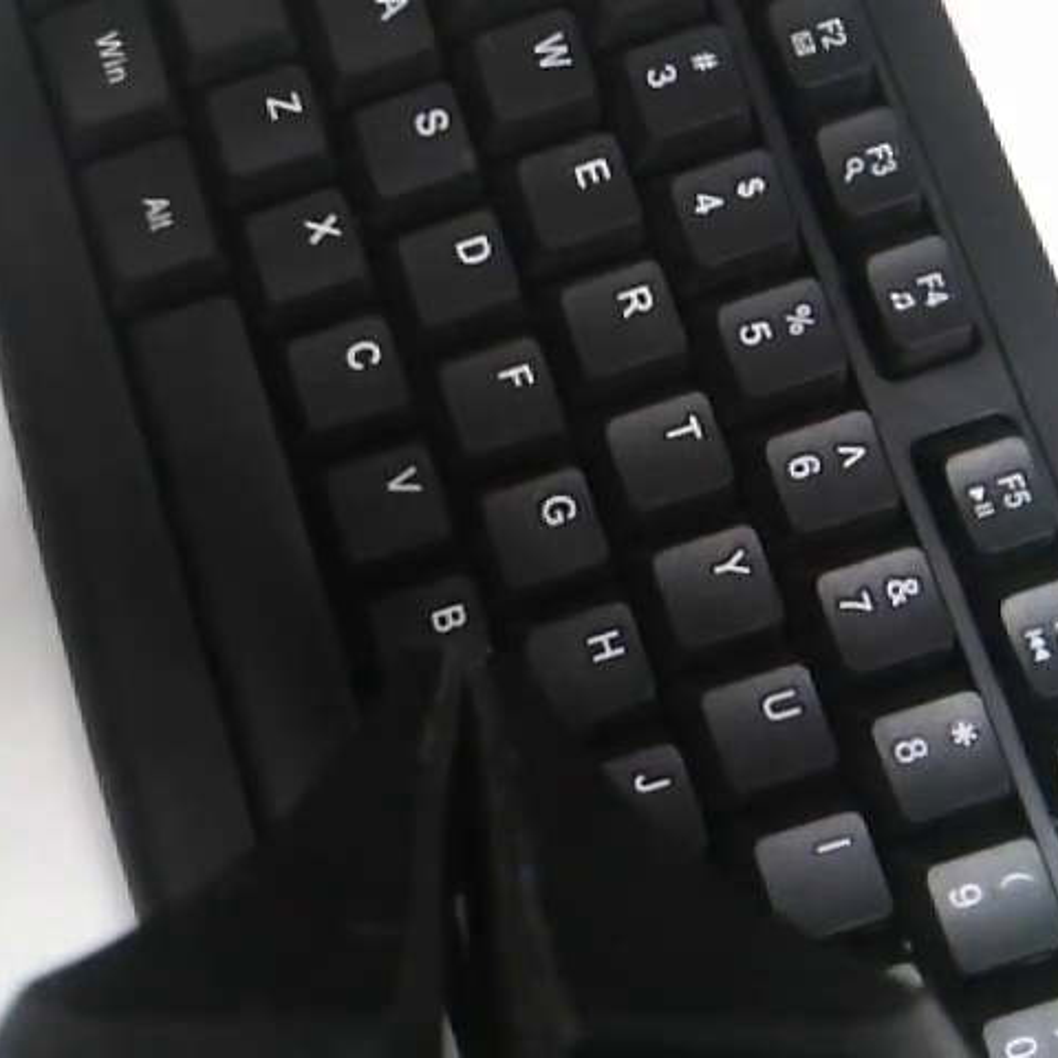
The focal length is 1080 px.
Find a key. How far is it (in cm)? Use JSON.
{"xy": [827, 887], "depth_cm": 13.7}
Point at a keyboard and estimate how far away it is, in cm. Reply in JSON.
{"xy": [620, 342], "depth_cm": 14.8}
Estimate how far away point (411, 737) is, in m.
0.094
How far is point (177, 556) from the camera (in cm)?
15.0
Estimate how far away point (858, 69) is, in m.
0.151
